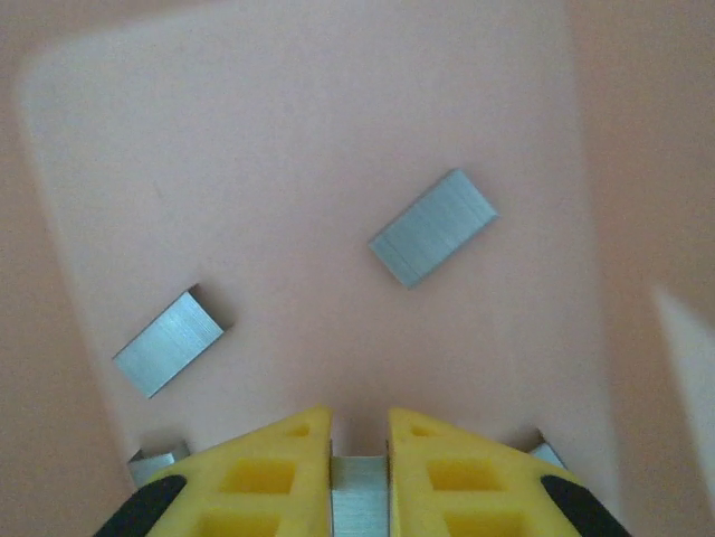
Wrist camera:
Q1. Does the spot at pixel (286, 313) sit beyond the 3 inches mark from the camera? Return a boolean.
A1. true

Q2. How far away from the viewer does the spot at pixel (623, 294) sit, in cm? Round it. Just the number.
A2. 9

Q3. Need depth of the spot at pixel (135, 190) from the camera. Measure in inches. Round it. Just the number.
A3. 4

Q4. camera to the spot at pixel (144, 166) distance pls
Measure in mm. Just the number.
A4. 95

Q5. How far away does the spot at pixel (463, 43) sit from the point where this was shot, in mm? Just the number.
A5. 85

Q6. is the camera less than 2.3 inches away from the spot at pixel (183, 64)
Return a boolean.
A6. false

